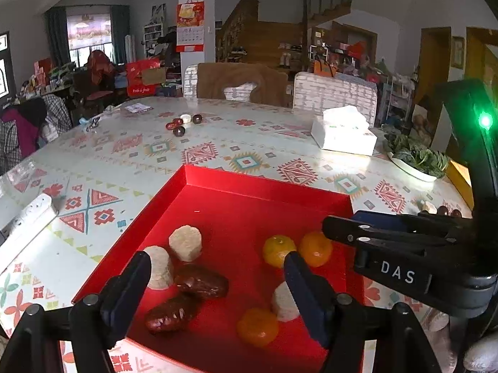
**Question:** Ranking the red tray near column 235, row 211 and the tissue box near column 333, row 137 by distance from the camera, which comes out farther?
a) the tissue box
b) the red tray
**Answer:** a) the tissue box

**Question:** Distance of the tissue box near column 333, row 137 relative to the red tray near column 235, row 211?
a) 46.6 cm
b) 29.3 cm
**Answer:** b) 29.3 cm

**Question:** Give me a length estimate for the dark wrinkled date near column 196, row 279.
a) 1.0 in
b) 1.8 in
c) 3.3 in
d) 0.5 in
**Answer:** b) 1.8 in

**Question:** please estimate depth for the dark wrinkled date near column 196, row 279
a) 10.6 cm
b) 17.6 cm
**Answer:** b) 17.6 cm

